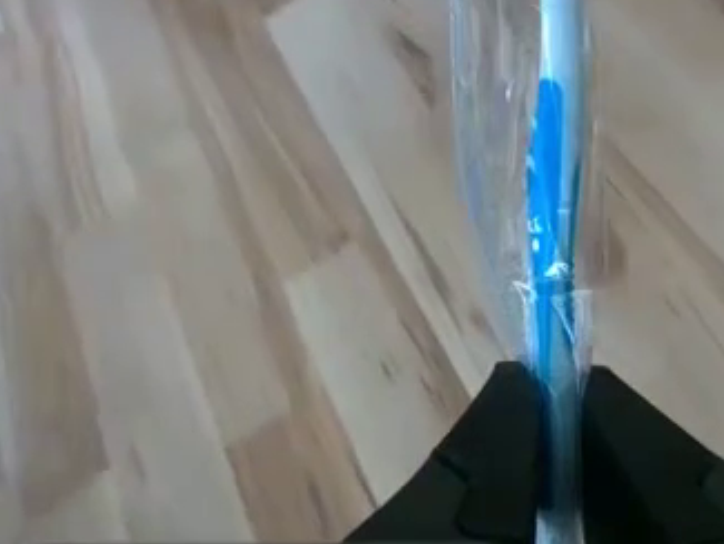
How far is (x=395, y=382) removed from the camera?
0.260 meters

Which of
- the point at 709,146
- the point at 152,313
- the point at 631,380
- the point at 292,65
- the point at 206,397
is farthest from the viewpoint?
the point at 292,65

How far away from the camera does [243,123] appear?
13.78 inches

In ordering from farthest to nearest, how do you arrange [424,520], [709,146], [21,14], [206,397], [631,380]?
[21,14] → [206,397] → [709,146] → [631,380] → [424,520]

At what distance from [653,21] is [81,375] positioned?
0.914ft

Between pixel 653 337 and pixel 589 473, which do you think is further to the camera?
pixel 653 337

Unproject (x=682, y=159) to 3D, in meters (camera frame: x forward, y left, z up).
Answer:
(0.253, -0.119, 0.042)

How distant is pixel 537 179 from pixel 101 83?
1.132ft

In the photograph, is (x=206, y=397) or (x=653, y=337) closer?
(x=653, y=337)

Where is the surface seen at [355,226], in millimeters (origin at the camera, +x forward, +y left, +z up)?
(298, 2, 18)

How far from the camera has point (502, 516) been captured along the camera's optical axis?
62mm

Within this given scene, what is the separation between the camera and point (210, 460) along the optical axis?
0.277 m

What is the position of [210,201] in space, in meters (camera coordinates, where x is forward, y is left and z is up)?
(0.336, 0.065, 0.031)

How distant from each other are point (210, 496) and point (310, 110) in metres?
0.171

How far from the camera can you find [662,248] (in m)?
0.241

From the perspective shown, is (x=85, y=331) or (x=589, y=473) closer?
(x=589, y=473)

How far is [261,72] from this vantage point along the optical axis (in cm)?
36.2

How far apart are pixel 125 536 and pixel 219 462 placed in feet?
0.138

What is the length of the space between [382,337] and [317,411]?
0.115 ft

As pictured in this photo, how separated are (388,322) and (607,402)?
7.34 inches

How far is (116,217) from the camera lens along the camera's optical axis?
35.4 centimetres

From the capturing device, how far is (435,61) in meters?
0.322

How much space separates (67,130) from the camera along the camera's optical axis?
0.397 meters
